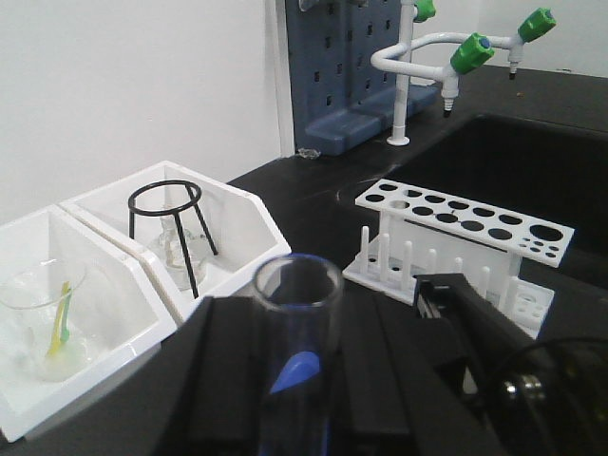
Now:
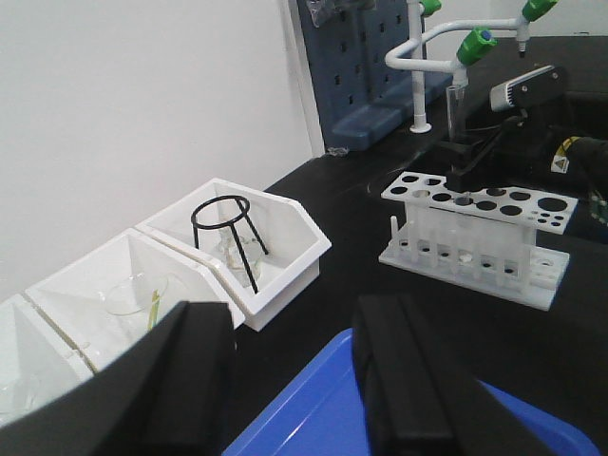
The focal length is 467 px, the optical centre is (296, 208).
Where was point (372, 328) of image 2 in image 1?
on the gripper
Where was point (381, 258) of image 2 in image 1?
[345, 273]
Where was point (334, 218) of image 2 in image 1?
[297, 224]
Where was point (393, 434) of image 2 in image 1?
on the gripper
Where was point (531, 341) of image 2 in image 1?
hidden
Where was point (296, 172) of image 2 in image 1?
[261, 170]
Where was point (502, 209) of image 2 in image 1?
[490, 231]
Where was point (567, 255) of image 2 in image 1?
[552, 292]
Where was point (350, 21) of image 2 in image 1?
[337, 15]
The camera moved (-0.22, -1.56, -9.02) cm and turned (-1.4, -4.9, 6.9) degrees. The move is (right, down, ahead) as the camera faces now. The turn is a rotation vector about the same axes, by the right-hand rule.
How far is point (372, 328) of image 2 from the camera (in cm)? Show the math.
Match in image 1: it moves with the camera, so can't triangulate
Depth: about 10.7 cm
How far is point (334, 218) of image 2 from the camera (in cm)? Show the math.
Match in image 1: (297, 224)
Lens distortion: small
Without the rotation = (297, 224) rotated by (1.4, 4.9, -6.9) degrees = (338, 210)
Shift in y = 210 - 218 = -8 px, too small to triangulate
Depth: about 79.6 cm
